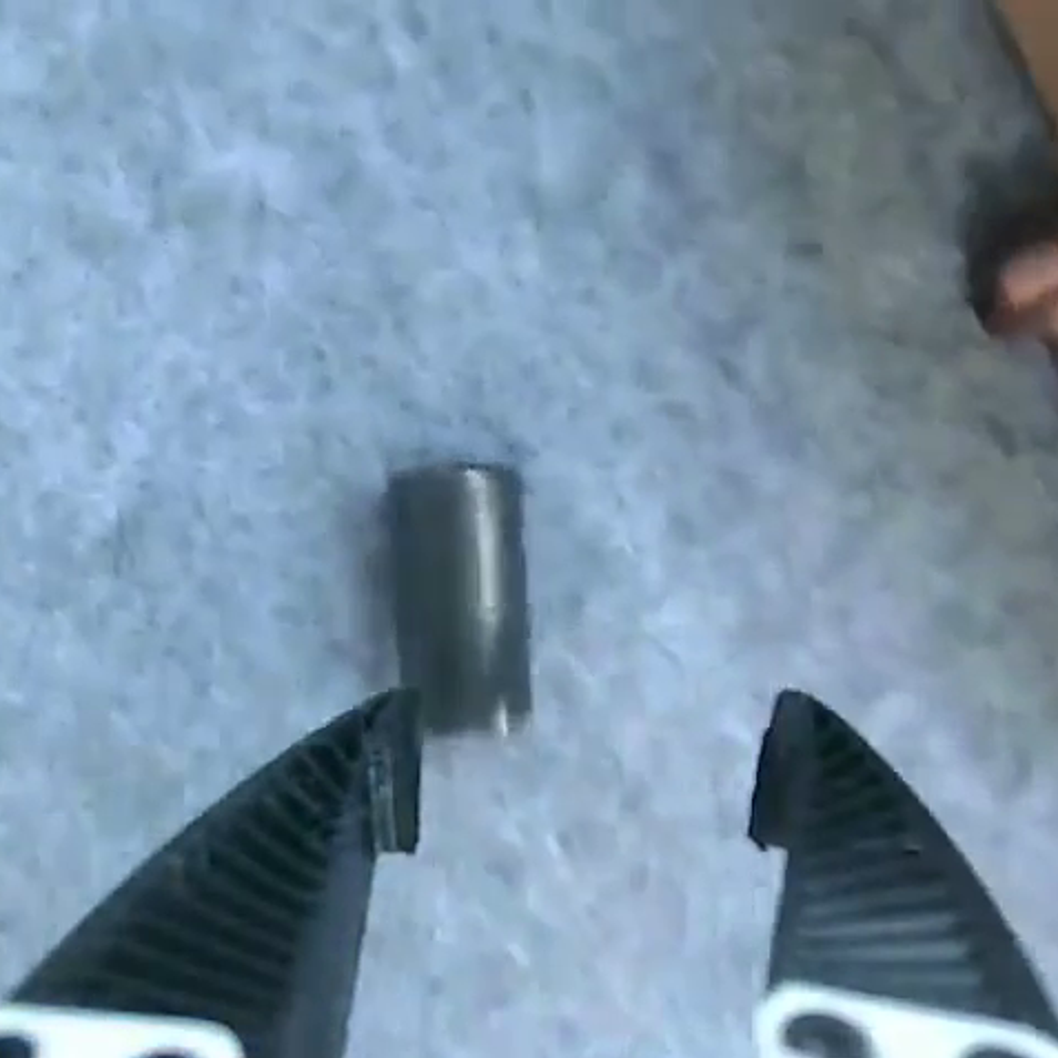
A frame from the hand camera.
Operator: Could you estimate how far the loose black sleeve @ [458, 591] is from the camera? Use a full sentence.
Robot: The camera is separated from the loose black sleeve @ [458, 591] by 0.137 metres.
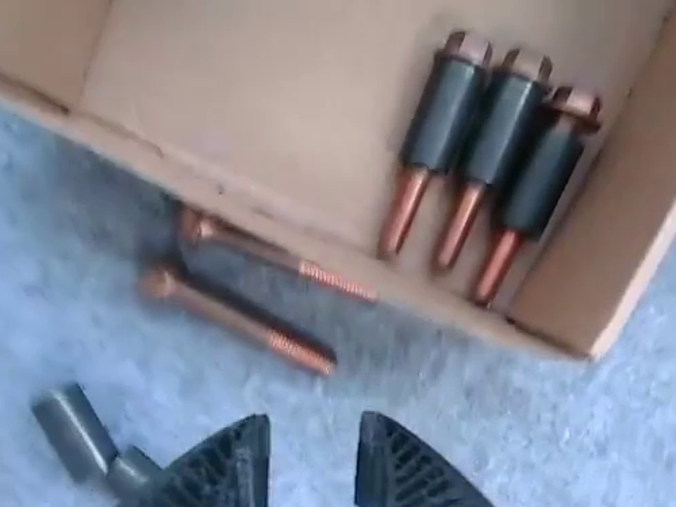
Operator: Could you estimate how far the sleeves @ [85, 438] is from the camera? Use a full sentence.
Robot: The camera is separated from the sleeves @ [85, 438] by 0.223 metres.
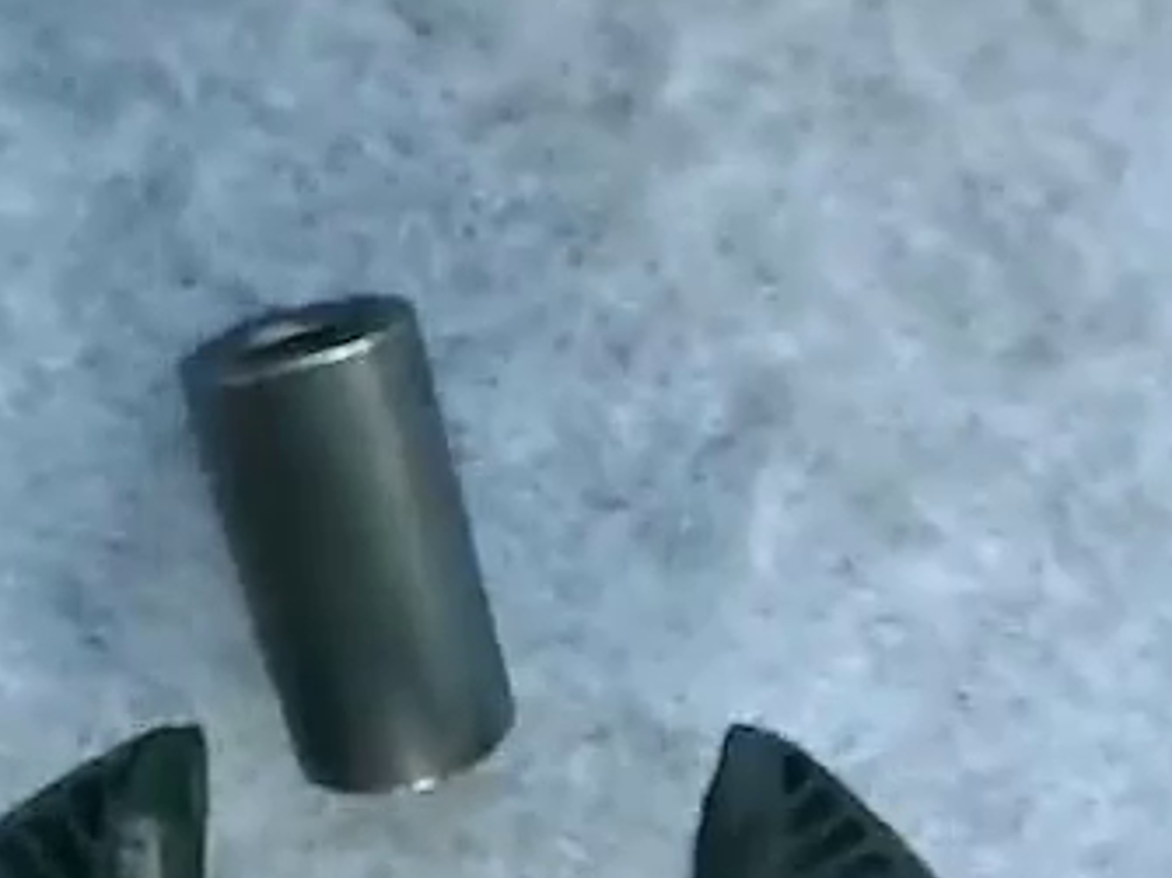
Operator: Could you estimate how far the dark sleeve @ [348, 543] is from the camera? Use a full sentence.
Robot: The camera is separated from the dark sleeve @ [348, 543] by 0.117 metres.
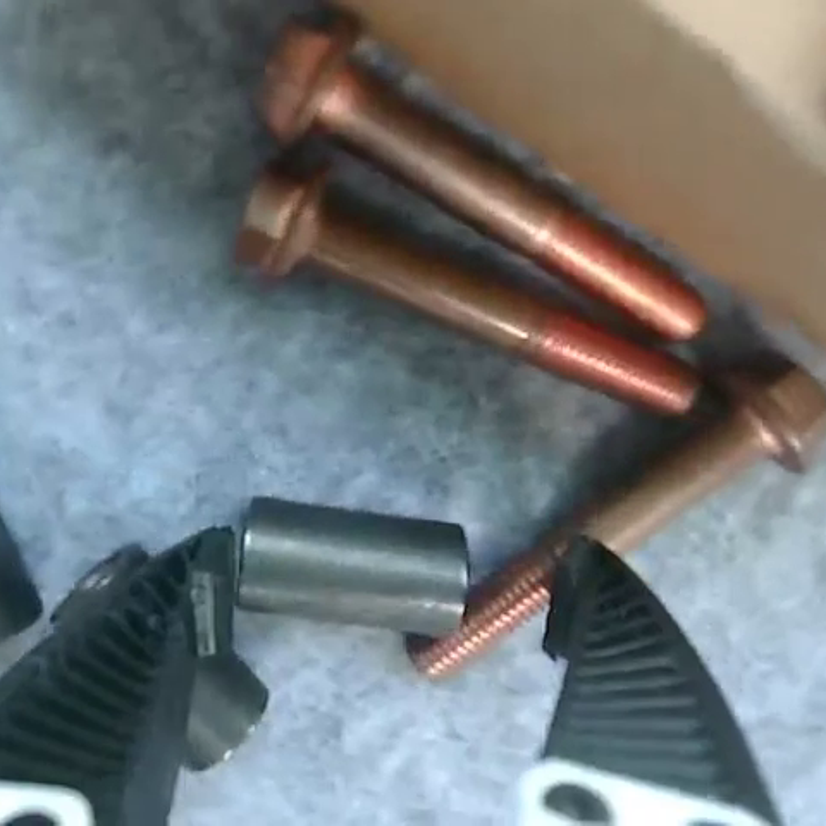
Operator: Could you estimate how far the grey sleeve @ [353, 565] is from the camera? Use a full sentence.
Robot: The camera is separated from the grey sleeve @ [353, 565] by 0.110 metres.
